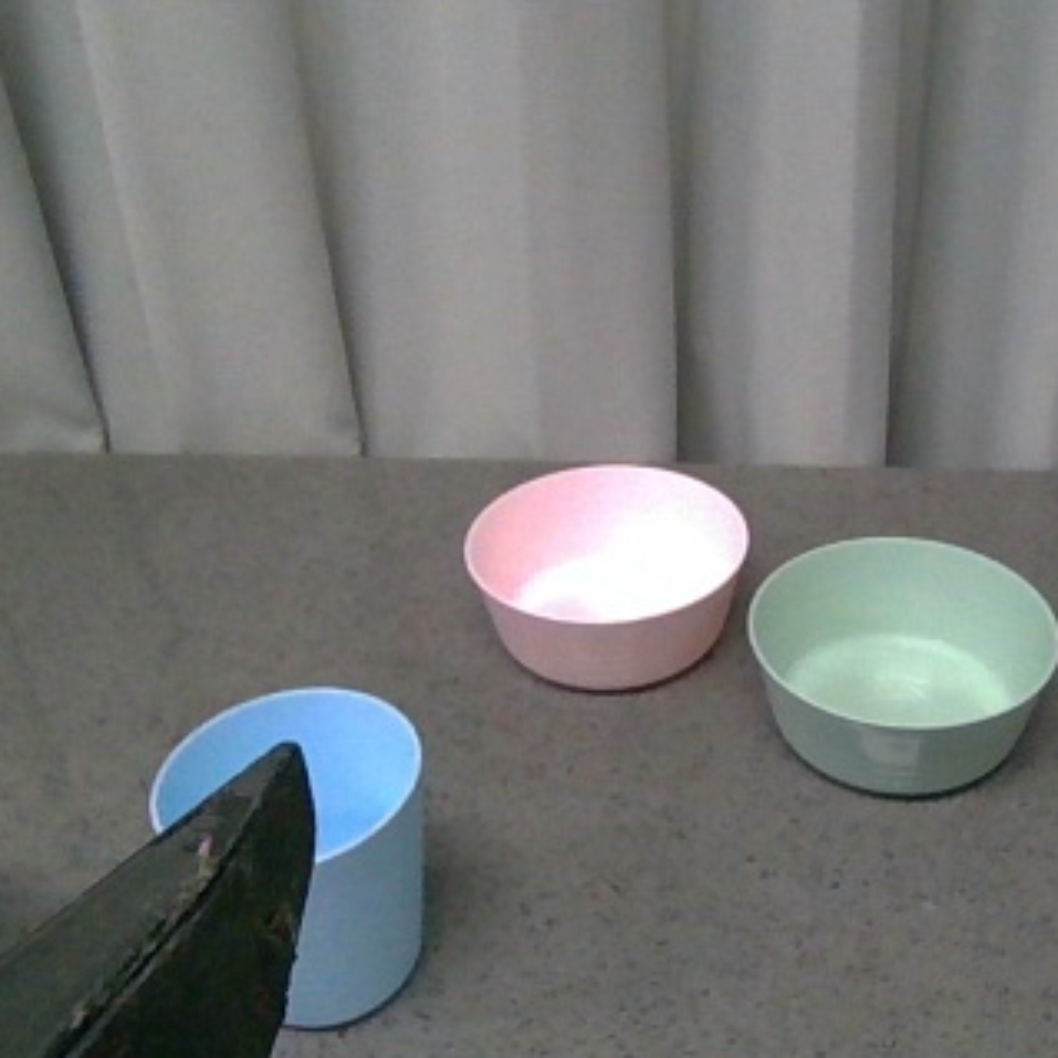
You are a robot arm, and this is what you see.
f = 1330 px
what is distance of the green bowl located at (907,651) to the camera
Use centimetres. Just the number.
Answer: 56.4
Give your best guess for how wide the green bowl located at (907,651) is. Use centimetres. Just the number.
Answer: 11.6
